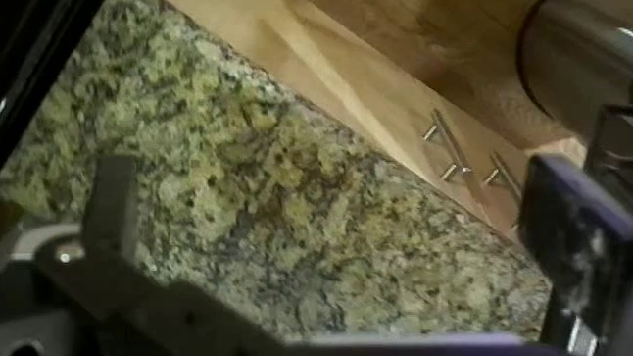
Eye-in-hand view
How far back is pixel (426, 92) relative to pixel (14, 332), as seen by the camera? Answer in a sentence.
Answer:
The camera's distance to pixel (426, 92) is greater than its distance to pixel (14, 332) by 111.8 cm.
If I'm looking through this camera, how far away is pixel (561, 276)? Answer in a sentence.
Answer:
The distance from the camera to pixel (561, 276) is 15.7 cm.
How far is pixel (600, 81) to pixel (43, 355)? Answer in a sentence.
Answer:
The estimated distance from pixel (43, 355) to pixel (600, 81) is 106.7 cm.
